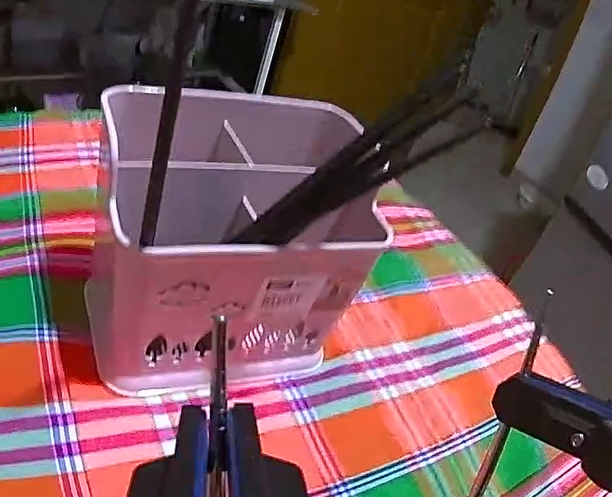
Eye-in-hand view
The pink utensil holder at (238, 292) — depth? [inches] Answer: 9.5 in.
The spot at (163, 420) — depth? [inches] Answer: 10.0 in.
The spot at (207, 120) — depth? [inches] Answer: 10.7 in.
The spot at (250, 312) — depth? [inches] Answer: 10.1 in.
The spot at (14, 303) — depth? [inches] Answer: 10.6 in.
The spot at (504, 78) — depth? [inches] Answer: 145.2 in.
